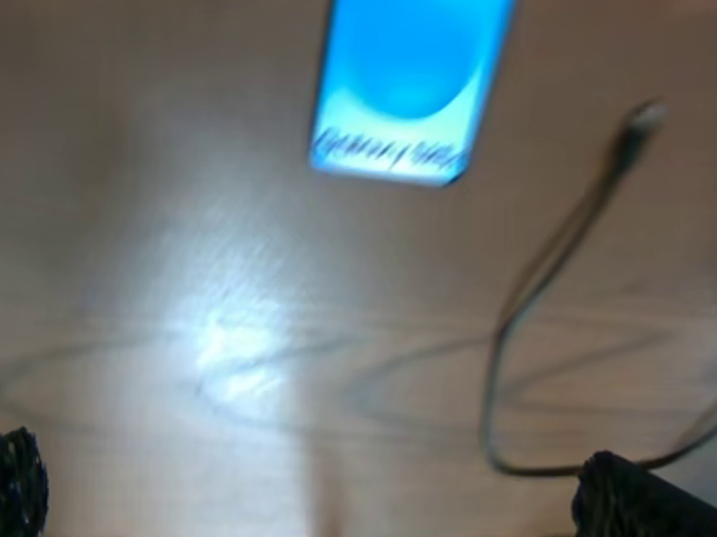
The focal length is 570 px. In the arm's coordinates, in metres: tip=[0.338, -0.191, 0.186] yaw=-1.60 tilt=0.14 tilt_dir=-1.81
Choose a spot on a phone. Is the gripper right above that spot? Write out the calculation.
Phone: pixel (419, 23)
Where the gripper would land: (249, 165)
Offset right in the picture ≈ 0.071 m
Offset up in the picture ≈ 0.063 m
Picture right, in the arm's axes = (cos(yaw), sin(yaw)) = (cos(-1.60), sin(-1.60)) = (-0.029, -1.000)
Picture up, in the arm's axes = (-sin(yaw), cos(yaw)) = (1.000, -0.029)
Move = offset right · picture right + offset up · picture up = 0.071 · (-0.029, -1.000) + 0.063 · (1.000, -0.029) = (0.061, -0.073) m
Goal = tip + move = (0.338, -0.191) + (0.061, -0.073) = (0.399, -0.264) m
Length of the move = √(0.061² + (-0.073)²) = 0.095 m
Lined up (within 0.02 m)? 0.095 ≥ 0.02, so no
